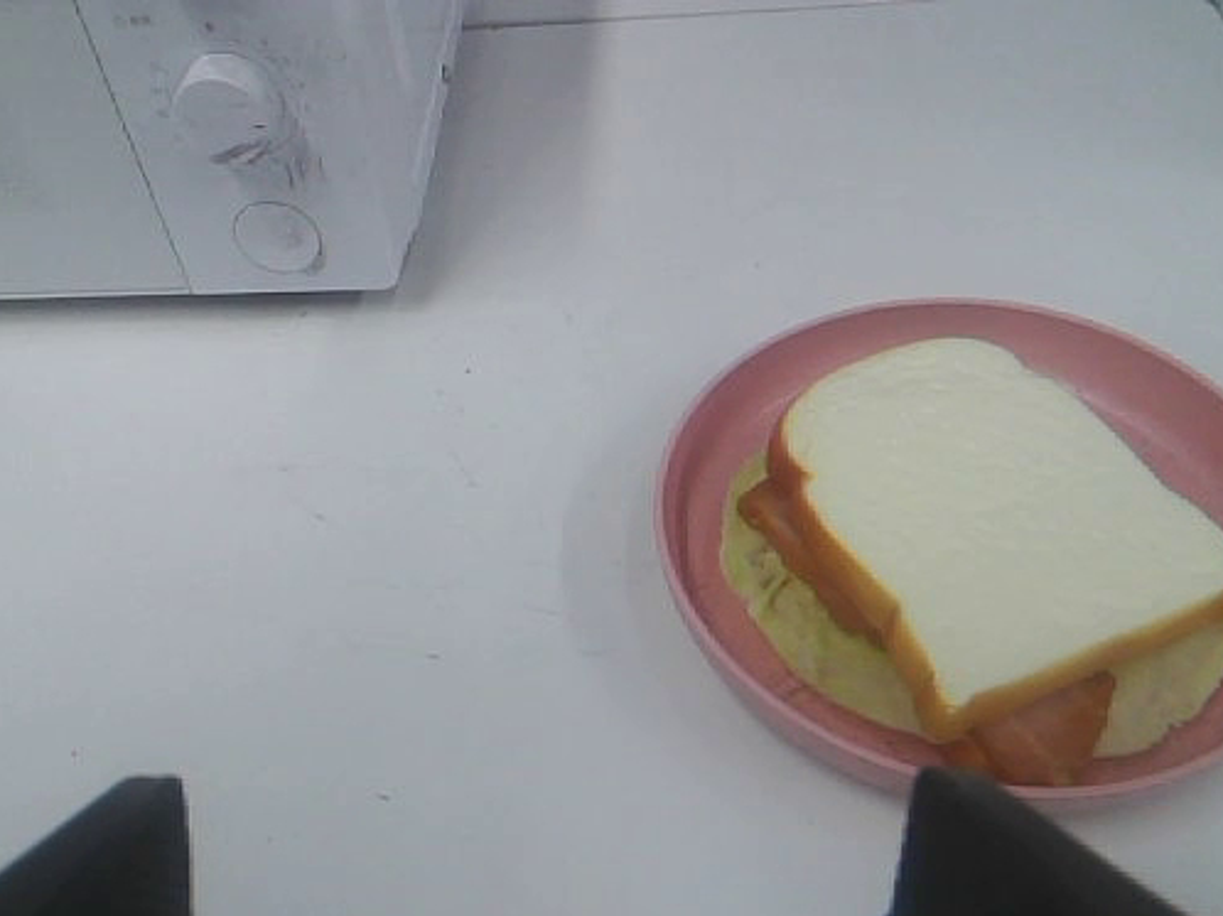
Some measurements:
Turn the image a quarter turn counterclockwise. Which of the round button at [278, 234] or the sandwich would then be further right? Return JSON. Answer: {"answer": "the sandwich"}
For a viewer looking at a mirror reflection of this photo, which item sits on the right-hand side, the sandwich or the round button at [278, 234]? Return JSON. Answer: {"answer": "the round button"}
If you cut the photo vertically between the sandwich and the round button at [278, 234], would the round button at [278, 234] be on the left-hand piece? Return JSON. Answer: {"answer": "yes"}
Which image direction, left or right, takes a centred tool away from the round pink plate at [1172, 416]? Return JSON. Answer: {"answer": "left"}
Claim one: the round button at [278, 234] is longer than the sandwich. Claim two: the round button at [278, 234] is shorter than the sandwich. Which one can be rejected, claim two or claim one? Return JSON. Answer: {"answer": "claim one"}
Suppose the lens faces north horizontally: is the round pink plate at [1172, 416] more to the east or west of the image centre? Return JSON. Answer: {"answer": "east"}
